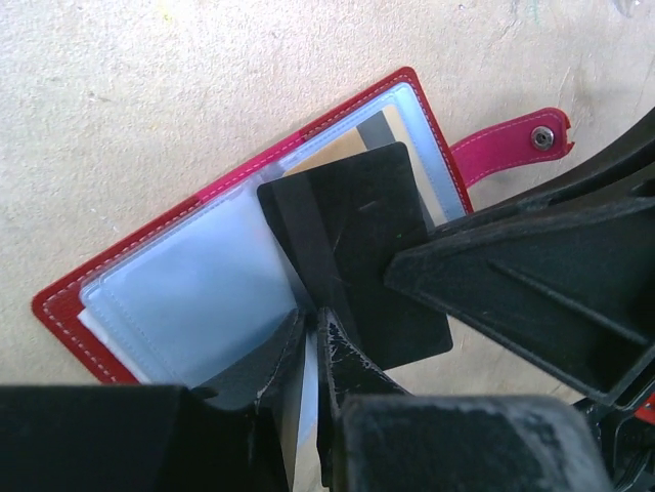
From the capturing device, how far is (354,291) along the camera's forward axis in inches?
5.90

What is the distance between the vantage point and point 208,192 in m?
0.135

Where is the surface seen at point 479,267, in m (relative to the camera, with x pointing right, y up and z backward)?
(0.049, -0.006, -0.131)

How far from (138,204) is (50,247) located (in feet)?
0.091

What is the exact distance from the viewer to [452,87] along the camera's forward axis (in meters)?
0.177

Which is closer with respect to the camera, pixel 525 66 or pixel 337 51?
pixel 337 51

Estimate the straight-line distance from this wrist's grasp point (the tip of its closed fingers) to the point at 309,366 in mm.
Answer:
24

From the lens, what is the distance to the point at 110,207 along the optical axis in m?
0.124

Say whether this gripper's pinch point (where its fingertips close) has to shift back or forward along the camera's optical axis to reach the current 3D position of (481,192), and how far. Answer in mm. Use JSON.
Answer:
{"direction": "forward", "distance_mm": 45}

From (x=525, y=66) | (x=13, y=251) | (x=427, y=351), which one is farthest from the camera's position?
(x=525, y=66)

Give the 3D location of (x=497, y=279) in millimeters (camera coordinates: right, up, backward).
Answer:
(54, -10, -131)

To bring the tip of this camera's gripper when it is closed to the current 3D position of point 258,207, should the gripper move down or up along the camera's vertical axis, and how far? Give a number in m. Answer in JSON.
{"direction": "up", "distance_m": 0.040}

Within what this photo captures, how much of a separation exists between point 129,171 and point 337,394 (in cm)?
9.8

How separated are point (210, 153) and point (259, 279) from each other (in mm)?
47

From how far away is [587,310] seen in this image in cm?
12.1

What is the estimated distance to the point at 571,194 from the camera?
0.431 feet

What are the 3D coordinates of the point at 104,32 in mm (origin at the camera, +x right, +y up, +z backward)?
(-68, 64, -117)

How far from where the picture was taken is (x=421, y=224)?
14.7cm

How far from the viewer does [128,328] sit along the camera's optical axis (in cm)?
13.1

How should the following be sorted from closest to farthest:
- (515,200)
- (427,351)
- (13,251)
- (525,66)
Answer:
(13,251)
(515,200)
(427,351)
(525,66)

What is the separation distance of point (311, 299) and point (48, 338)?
8.5 centimetres

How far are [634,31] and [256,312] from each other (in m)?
0.265

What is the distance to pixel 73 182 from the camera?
0.390 ft

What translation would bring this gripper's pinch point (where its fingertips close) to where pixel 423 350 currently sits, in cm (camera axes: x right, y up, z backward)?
(4.4, -1.5, -1.1)

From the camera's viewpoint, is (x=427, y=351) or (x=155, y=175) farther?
(x=427, y=351)

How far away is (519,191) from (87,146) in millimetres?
191

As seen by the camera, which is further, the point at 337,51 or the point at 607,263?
the point at 337,51
